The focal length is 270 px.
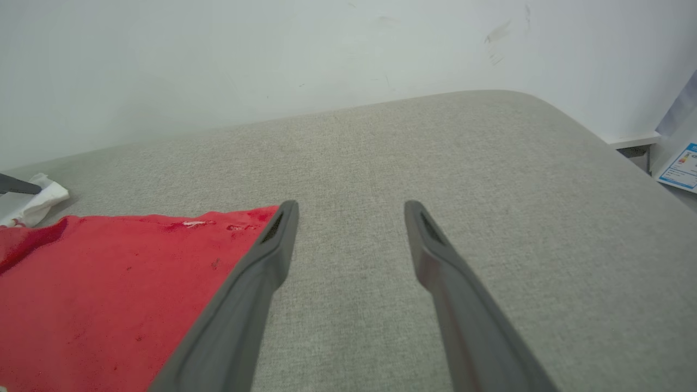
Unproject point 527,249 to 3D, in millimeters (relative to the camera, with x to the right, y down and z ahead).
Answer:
(123, 39, 177)

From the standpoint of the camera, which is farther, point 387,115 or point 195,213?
point 387,115

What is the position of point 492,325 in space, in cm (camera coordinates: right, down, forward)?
(3.4, 3.2, 6.1)

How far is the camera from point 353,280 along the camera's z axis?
0.564 ft

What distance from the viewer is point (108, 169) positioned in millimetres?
319

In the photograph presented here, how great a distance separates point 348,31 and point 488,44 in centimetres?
26.0

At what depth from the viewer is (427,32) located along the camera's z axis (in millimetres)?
462

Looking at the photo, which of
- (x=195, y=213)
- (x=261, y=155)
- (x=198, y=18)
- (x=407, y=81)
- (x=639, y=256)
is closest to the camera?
(x=639, y=256)

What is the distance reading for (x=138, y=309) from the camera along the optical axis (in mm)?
170

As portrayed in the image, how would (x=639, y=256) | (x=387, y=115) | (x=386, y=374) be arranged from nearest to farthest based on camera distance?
(x=386, y=374) → (x=639, y=256) → (x=387, y=115)

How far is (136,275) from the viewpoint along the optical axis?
18.8 centimetres

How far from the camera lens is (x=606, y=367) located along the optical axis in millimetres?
128

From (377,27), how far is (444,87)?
0.589ft

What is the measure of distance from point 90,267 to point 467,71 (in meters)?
0.61

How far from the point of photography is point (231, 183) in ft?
0.84

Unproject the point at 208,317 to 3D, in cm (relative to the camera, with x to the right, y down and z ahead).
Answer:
(-3.2, 2.9, 6.1)

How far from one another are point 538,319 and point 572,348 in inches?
0.79

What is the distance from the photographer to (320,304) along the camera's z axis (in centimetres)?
16.3

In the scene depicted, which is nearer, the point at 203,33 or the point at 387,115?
the point at 387,115

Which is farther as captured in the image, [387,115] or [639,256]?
[387,115]

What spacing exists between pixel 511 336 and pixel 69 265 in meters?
0.30

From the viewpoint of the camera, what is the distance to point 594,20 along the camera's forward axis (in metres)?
0.46

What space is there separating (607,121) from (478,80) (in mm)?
374
